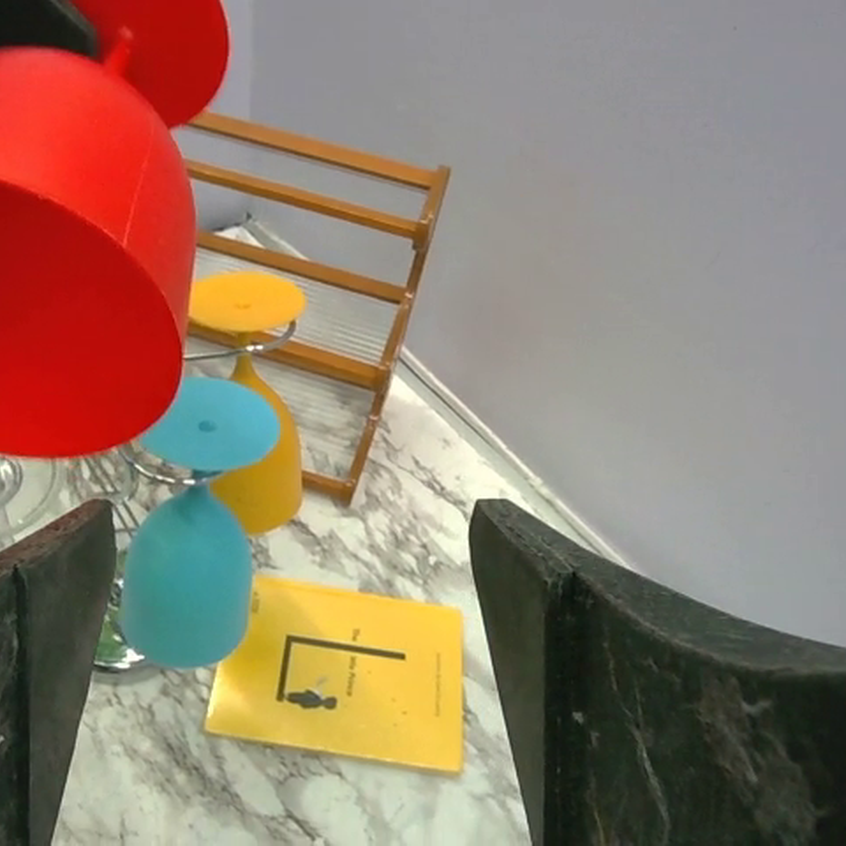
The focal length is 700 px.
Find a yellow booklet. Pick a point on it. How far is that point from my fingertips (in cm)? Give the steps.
Where the fingertips would meet: pixel (294, 511), depth ~ 14.9 cm
Yellow booklet: pixel (335, 670), depth ~ 61.0 cm
Ahead = object depth - fingertip depth = 61.0 - 14.9 = 46.1 cm
Right of the fingertips ~ 1.5 cm
Down from the fingertips ~ 19.7 cm
Total distance = sqrt(ahead**2 + right**2 + down**2) = sqrt(46.1**2 + 1.5**2 + 19.7**2) = 50.2 cm
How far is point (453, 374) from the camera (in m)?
0.863
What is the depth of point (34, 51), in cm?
16.6
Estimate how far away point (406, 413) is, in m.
0.845
